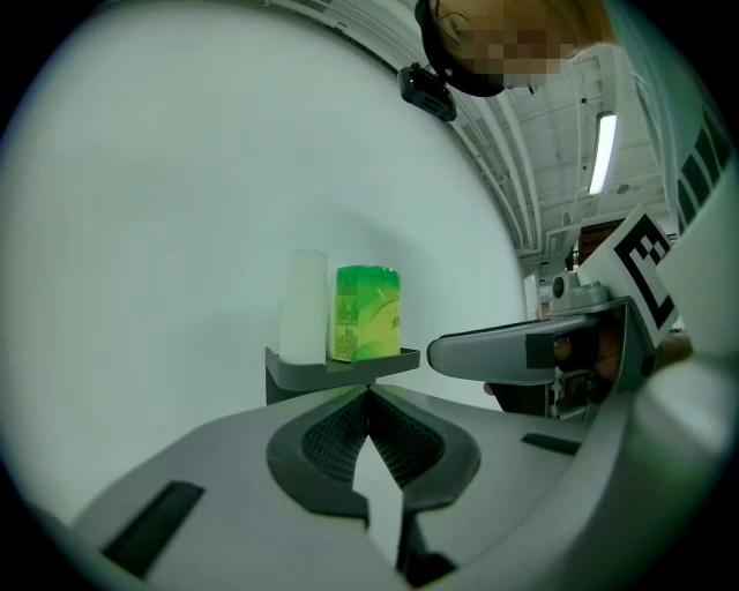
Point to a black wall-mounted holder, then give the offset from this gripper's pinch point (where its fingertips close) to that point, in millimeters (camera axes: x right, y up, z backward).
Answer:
(341,368), offset (-31, -10, -32)

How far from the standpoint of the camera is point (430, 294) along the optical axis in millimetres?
383

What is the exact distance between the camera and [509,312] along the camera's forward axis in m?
1.002

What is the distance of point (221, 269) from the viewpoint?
0.155m

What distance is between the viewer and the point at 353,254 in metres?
0.267

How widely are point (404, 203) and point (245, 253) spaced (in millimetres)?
334

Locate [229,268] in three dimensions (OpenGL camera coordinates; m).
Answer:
(-0.153, 0.030, -0.161)

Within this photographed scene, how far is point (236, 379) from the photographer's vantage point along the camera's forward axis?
0.501ft

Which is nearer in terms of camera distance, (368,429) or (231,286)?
(368,429)

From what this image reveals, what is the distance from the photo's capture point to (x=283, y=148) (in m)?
0.201

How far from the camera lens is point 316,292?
0.139 metres

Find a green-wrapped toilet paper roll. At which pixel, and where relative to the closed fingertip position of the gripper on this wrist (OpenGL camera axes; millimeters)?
(367, 313), offset (-9, 35, -63)

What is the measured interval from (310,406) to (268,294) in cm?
15.4

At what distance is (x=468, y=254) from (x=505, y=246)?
3.339 ft

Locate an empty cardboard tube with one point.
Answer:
(306, 305)

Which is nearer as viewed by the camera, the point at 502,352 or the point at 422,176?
the point at 502,352

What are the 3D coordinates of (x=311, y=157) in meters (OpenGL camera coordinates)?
(-0.092, 0.222, -0.229)

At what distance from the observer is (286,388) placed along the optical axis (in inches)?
4.43

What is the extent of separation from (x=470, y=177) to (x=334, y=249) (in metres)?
1.078

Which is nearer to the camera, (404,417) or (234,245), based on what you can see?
(404,417)
